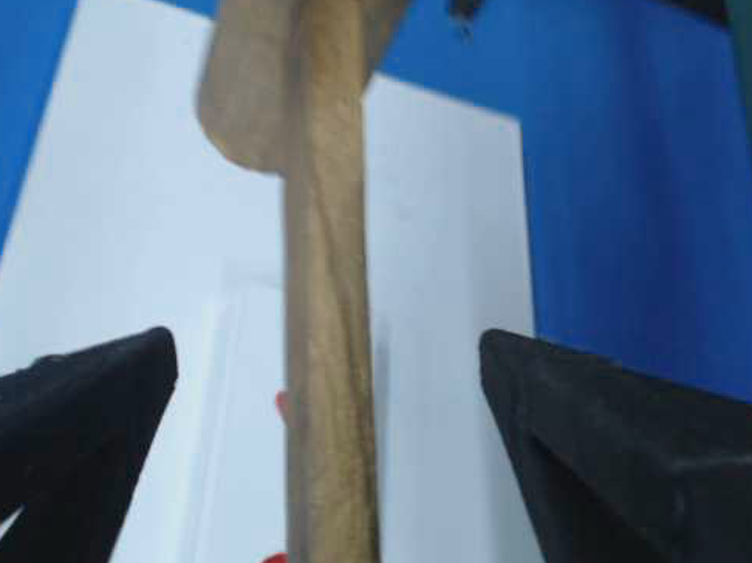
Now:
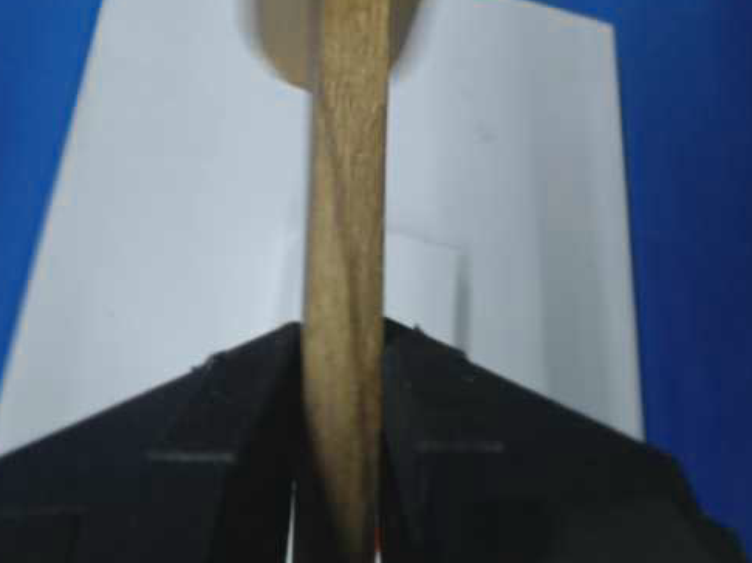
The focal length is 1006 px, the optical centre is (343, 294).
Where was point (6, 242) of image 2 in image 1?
out of view
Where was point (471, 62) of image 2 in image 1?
[392, 149]
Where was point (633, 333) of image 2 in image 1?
hidden
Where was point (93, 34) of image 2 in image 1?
[43, 113]
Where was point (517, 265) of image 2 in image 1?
[433, 335]
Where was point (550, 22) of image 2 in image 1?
[464, 115]
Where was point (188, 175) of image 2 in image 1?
[129, 246]
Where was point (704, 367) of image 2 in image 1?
hidden
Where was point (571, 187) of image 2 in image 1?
[482, 265]
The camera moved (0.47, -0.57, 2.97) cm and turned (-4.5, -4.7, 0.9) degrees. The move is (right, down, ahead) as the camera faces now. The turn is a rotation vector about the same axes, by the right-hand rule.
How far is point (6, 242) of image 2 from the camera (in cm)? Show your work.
In image 1: out of view, so can't triangulate
Depth by eye ~ 33.8 cm
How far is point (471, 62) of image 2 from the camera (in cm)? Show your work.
In image 1: (392, 149)
Lens distortion: small
Corrected for the turn = (392, 149) rotated by (4.5, 4.7, -0.9) degrees = (474, 64)
Disparity in x = 474 - 471 = 3 px, too small to triangulate
Depth by eye ~ 43.6 cm
